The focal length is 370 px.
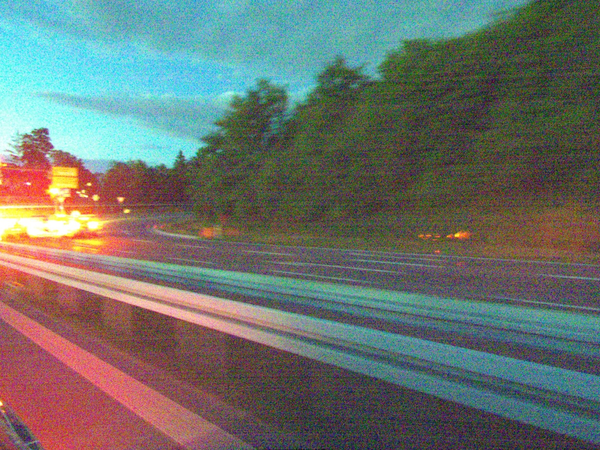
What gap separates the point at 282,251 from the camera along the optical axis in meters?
16.8

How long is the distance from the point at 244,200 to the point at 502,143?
69.4 feet

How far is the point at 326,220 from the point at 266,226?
20.6 feet

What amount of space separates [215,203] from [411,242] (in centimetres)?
2446

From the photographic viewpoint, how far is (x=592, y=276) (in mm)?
8908

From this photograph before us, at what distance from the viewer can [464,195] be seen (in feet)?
65.9

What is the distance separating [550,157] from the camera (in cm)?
1746

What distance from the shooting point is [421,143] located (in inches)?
882

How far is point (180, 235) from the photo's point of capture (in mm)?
28851

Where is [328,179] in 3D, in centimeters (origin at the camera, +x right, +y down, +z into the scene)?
(184, -286, 2419)

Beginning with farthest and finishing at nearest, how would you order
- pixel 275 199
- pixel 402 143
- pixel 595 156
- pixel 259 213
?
pixel 259 213, pixel 275 199, pixel 402 143, pixel 595 156

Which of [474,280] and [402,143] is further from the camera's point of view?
[402,143]

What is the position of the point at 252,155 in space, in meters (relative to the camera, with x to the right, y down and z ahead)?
(-4.74, -6.82, 37.53)

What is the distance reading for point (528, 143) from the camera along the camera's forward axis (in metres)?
18.5

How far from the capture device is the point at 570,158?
17.1 meters

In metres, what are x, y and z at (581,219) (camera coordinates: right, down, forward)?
(11.70, -0.22, 15.61)

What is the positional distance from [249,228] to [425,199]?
15.1m

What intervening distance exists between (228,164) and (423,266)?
96.3ft

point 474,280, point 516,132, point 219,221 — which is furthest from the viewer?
point 219,221

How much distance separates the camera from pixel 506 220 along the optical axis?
17.7 metres

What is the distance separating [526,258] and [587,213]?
489cm

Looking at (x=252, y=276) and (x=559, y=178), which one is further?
(x=559, y=178)
